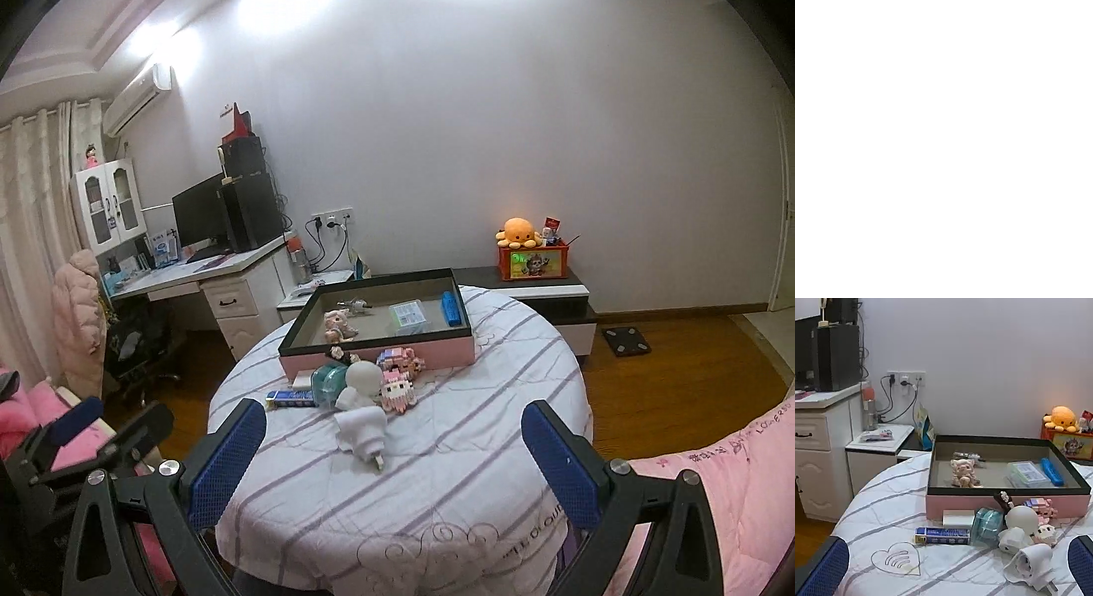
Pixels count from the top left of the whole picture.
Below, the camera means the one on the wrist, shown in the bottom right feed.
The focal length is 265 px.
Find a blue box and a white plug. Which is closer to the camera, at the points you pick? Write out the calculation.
Blue box: pixel (942, 535), depth ~ 36.5 cm
White plug: pixel (1034, 565), depth ~ 28.3 cm
Compare the depths: 28.3 < 36.5
Closer: white plug
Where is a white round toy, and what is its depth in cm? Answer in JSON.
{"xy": [1021, 520], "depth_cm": 34.6}
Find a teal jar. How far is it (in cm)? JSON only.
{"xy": [986, 521], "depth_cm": 36.1}
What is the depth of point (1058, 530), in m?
0.401
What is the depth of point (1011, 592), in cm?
28.8
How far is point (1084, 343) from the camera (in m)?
1.334
